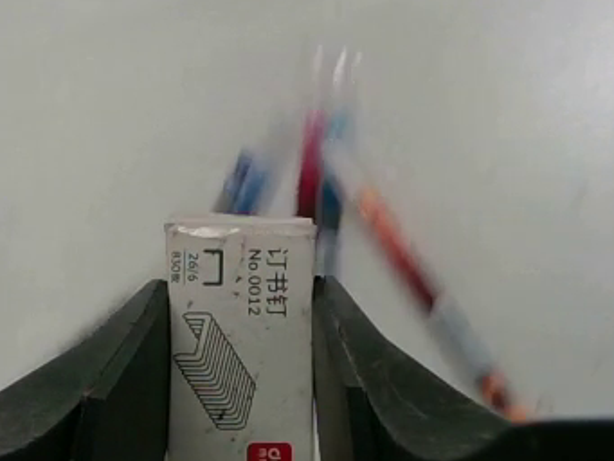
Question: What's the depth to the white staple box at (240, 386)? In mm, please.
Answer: 127

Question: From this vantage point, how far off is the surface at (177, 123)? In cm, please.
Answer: 36.3

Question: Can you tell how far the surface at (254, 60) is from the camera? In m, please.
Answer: 0.348

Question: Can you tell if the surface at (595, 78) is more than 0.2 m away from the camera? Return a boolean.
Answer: True

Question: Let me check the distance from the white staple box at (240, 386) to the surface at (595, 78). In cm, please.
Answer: 21.9

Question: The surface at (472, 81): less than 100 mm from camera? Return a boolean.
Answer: False

